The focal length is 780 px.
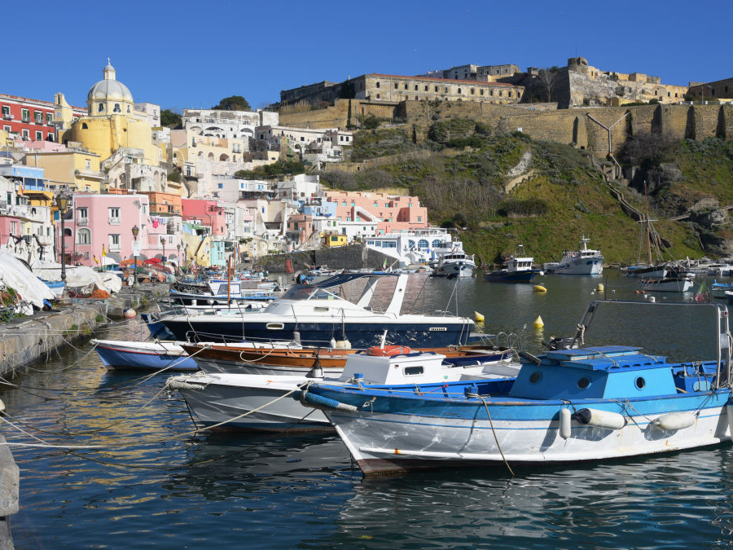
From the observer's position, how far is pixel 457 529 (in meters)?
9.83

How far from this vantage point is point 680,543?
9.41 meters

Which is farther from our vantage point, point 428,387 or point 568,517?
point 428,387

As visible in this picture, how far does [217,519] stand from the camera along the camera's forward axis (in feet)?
33.2

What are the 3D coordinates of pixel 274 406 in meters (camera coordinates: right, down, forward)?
(-1.65, 2.37, 14.00)

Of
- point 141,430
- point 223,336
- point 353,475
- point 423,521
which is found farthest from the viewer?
point 223,336

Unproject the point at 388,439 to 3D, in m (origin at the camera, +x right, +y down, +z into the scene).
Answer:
(0.32, 2.45, 11.52)

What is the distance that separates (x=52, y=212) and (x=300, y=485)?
46.9m

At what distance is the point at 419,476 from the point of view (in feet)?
38.5

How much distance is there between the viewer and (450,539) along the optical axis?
9.50m

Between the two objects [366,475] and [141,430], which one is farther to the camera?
[141,430]

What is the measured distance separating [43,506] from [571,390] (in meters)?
7.90

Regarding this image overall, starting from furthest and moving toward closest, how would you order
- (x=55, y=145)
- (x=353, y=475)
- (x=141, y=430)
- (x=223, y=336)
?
(x=55, y=145) → (x=223, y=336) → (x=141, y=430) → (x=353, y=475)

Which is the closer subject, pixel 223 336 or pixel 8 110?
pixel 223 336

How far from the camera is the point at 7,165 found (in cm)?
5260

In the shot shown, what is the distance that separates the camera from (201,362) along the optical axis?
16.8 metres

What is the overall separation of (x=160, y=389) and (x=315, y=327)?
13.6 feet

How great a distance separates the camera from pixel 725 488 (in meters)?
11.4

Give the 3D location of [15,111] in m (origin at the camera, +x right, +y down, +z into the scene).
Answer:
(-35.05, -16.36, 77.88)

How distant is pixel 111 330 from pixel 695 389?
73.7 feet

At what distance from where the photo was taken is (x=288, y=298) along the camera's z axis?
66.8 ft

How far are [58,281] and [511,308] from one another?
75.9 ft

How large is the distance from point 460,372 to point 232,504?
5.37 meters
